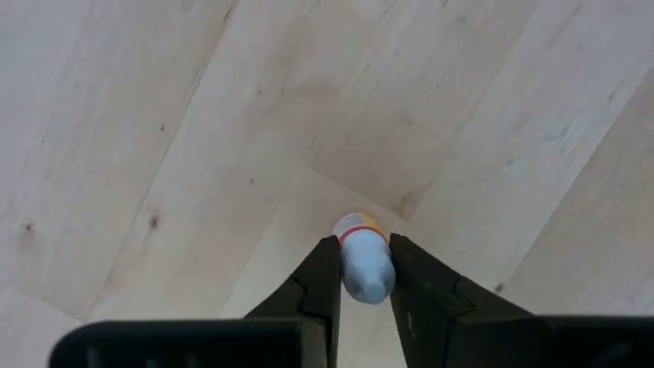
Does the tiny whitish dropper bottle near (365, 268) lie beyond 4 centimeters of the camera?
yes
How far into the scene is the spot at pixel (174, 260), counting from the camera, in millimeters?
137 millimeters
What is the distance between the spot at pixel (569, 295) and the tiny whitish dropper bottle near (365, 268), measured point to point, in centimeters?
10.2 centimeters
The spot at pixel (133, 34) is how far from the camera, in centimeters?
12.4 centimeters
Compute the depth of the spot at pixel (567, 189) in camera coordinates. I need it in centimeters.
12.7 centimeters
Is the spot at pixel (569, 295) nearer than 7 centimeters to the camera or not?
no
